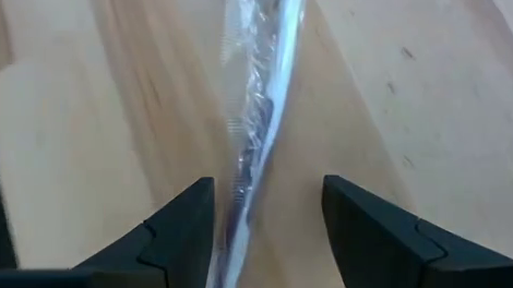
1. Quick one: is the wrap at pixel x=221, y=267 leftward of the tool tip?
yep
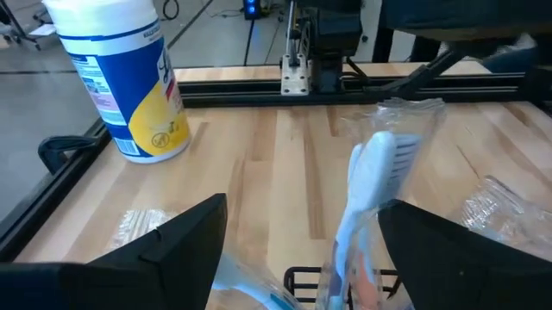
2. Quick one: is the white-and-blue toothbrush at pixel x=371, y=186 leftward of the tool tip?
nope
